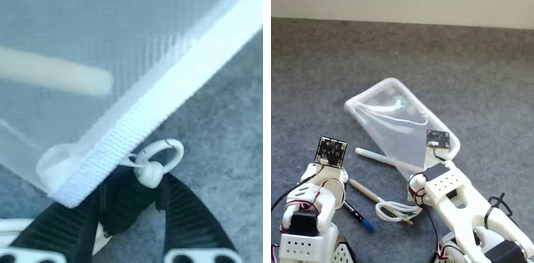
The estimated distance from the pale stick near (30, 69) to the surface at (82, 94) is 0.9 in.
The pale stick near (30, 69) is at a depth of 4.0 in.
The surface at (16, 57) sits 4.0 in from the camera.
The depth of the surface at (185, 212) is 3.7 in.
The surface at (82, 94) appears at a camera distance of 4.2 in.
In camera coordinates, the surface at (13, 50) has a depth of 3.9 in.
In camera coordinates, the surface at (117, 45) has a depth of 3.9 in.
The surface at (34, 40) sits 3.9 in from the camera.
